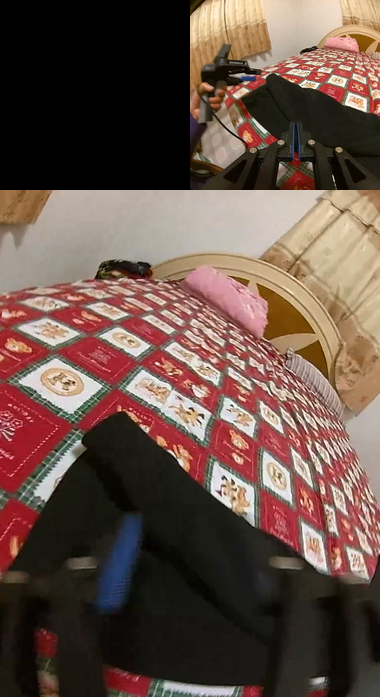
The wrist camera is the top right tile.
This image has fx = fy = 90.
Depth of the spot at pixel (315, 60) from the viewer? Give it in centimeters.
It's roughly 63.3 cm from the lens.
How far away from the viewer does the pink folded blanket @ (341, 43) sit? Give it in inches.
Its depth is about 39.2 in.
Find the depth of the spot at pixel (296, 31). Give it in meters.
Roughly 1.720 m from the viewpoint.
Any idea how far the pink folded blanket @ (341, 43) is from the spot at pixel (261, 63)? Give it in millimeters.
About 1345 mm.
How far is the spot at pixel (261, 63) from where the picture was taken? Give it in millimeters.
It's roughly 1465 mm from the lens.
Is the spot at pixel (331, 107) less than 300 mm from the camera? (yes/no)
Yes.
